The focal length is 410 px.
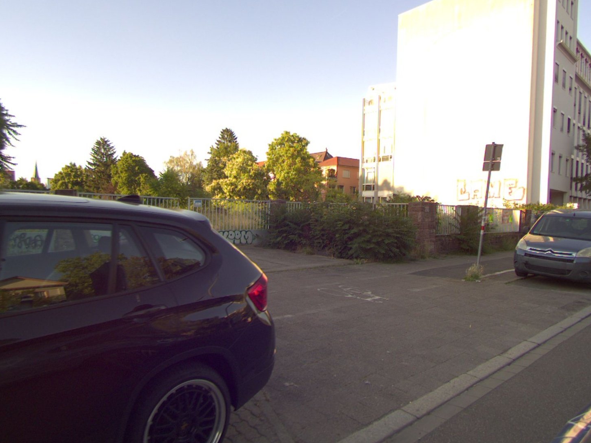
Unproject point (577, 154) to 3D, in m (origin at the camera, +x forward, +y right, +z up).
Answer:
(46.05, 29.65, 6.79)

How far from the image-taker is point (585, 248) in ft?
32.3

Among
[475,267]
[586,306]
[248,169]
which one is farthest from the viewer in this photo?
[248,169]

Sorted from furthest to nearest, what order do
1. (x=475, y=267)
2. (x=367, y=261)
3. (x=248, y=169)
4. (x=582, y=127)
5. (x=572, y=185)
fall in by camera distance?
(x=248, y=169) > (x=582, y=127) > (x=572, y=185) > (x=367, y=261) > (x=475, y=267)

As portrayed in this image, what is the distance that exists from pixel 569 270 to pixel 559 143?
32072 mm

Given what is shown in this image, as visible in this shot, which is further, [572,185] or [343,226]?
[572,185]

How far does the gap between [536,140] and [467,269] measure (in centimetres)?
3032

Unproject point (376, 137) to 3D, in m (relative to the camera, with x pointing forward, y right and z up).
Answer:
(55.01, 10.66, 10.72)

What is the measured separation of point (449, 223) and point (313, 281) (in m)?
9.17

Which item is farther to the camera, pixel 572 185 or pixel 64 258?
pixel 572 185

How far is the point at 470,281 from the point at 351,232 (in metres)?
3.65

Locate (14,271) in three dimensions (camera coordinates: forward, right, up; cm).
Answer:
(286, -211, -36)

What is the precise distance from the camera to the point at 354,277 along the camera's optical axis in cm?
906

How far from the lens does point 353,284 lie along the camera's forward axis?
8198 mm

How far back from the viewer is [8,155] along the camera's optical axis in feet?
43.0

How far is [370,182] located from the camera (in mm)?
57845

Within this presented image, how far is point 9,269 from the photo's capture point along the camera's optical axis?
2.86 metres

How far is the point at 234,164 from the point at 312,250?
5874 centimetres

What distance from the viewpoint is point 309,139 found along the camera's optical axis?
61.8 m

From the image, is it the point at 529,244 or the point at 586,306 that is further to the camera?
the point at 529,244

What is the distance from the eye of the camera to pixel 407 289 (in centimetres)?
818

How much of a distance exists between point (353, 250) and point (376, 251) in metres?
0.64

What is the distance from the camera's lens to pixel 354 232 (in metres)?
12.1
